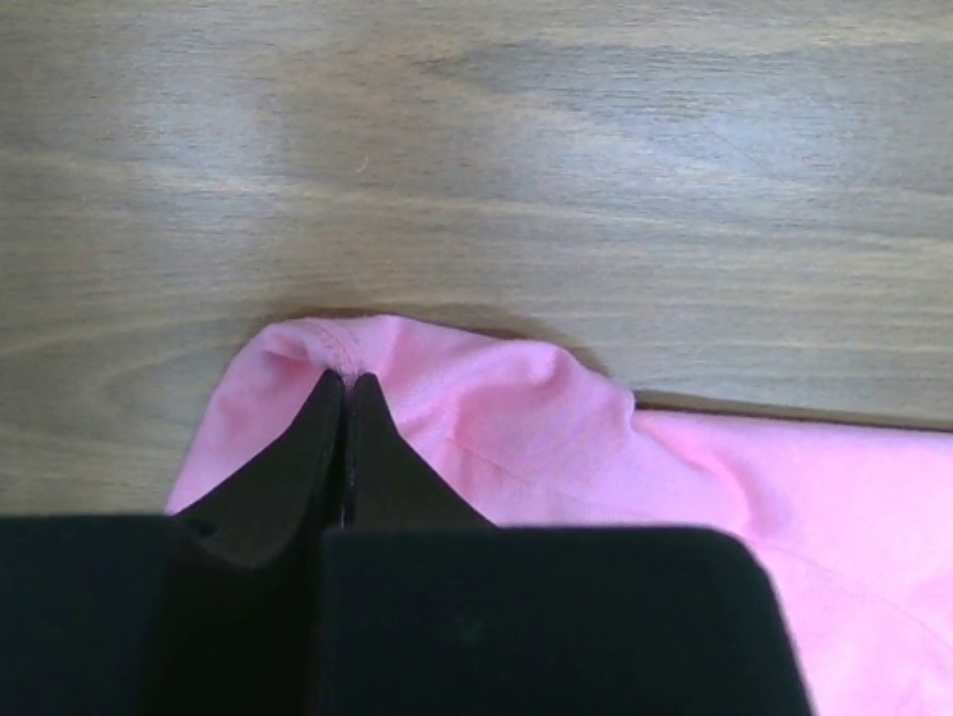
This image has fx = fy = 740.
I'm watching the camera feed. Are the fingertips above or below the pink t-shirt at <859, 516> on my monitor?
Above
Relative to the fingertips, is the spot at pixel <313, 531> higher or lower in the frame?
Lower
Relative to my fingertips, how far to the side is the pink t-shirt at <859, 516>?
Right by 0.124 meters
